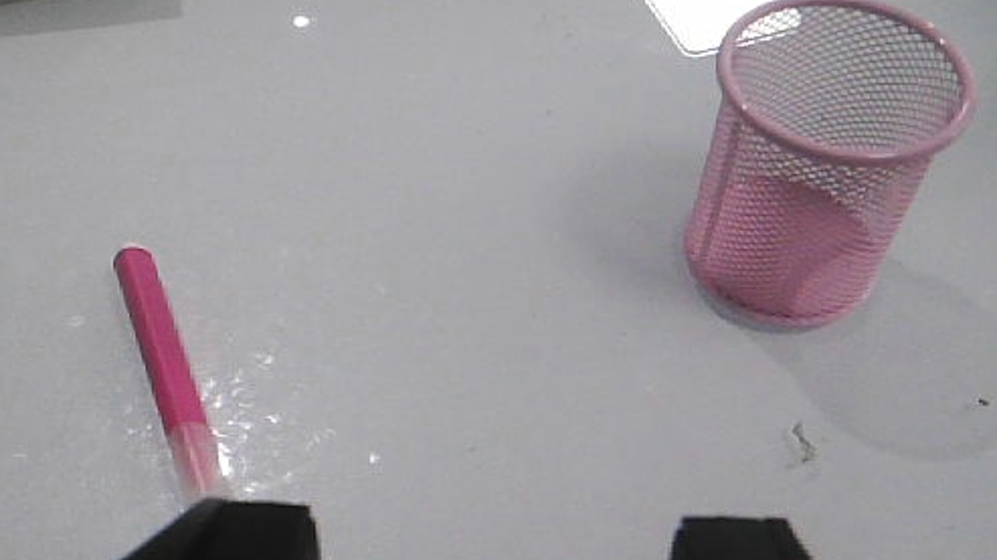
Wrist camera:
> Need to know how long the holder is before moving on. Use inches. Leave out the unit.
4.9
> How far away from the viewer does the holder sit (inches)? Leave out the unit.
13.0
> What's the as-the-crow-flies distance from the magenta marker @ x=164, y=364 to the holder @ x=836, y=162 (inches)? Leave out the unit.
9.9
